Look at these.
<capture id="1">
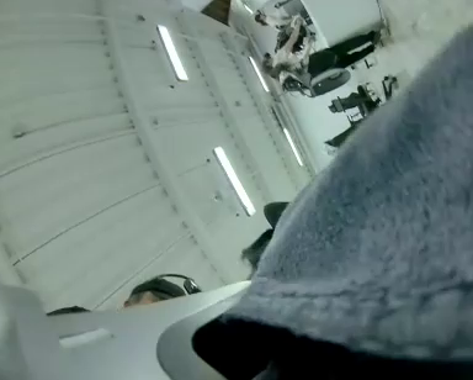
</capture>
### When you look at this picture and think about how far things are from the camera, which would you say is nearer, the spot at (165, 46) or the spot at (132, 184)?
The spot at (132, 184).

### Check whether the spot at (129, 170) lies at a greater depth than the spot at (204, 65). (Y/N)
N.

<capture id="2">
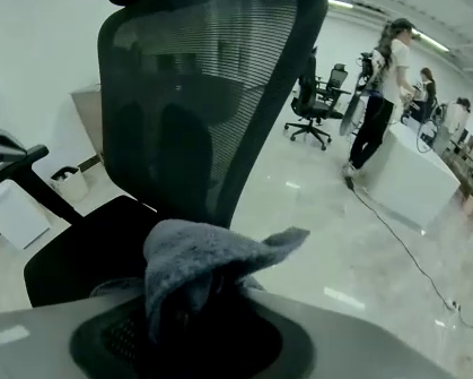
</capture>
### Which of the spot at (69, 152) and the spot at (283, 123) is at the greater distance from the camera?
The spot at (283, 123).

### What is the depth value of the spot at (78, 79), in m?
Around 0.94 m.

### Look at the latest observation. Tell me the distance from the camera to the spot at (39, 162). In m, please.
Around 0.84 m.

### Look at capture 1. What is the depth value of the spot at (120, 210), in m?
Around 2.07 m.

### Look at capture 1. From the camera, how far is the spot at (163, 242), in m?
Around 2.30 m.

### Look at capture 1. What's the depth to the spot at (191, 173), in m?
Around 2.94 m.

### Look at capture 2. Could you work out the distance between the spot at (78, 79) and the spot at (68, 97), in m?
Around 0.18 m.

